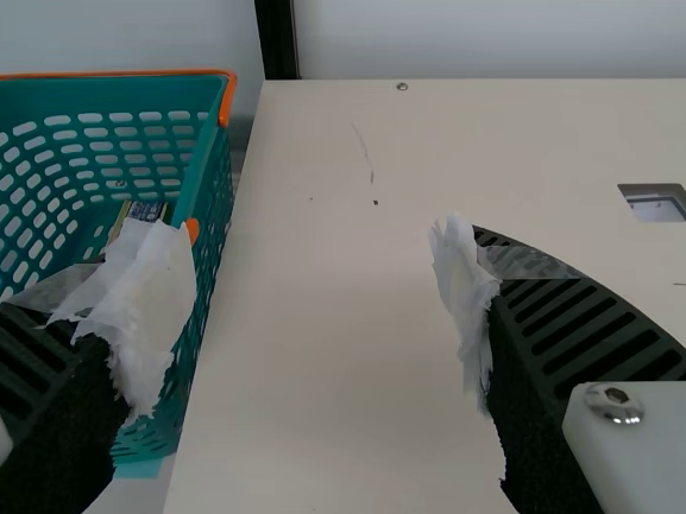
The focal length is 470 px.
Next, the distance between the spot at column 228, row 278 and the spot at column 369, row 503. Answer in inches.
7.7
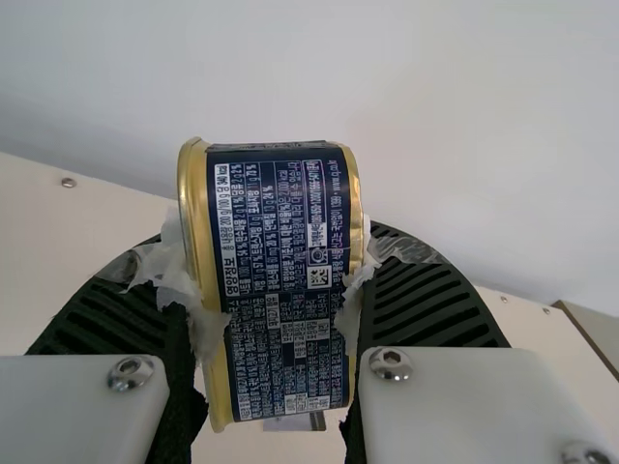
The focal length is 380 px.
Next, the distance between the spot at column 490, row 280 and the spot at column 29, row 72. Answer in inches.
30.1
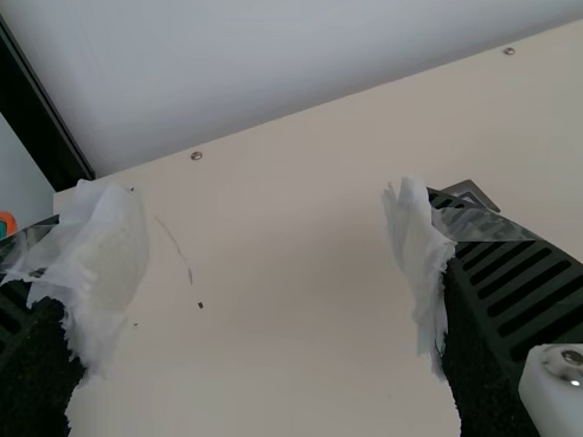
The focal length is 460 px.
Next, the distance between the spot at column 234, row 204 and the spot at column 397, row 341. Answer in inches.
8.7
